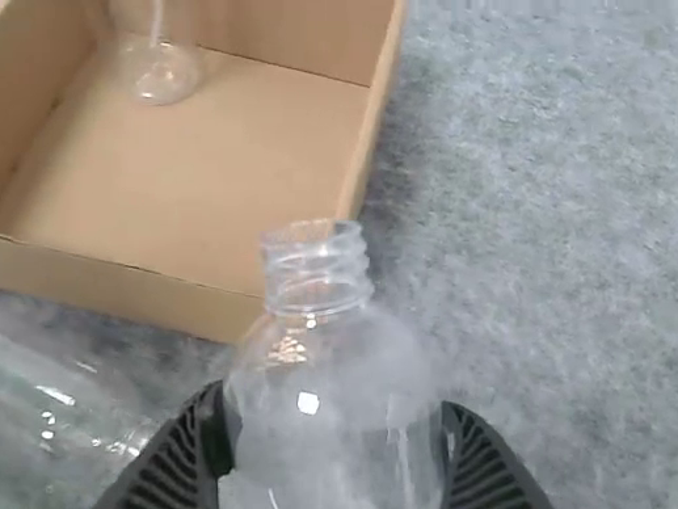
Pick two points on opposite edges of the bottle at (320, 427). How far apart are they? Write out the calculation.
Real size ≈ 4.3 cm
Opposite edges: (232, 437), (437, 416)
Size in pixels = √((437 − 232)² + (437 − 416)²) = 206 px
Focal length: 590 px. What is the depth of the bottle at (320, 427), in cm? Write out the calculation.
Depth = focal length × real size / size in pixels = 590 × 4.3 / 206 = 12.3 cm
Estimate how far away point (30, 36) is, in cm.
25.5
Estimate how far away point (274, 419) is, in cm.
12.3
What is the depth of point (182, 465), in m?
0.106
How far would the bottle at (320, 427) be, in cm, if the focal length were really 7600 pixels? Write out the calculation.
Depth = focal length × real size / size in pixels = 7600 × 4.3 / 206 = 158.6 cm
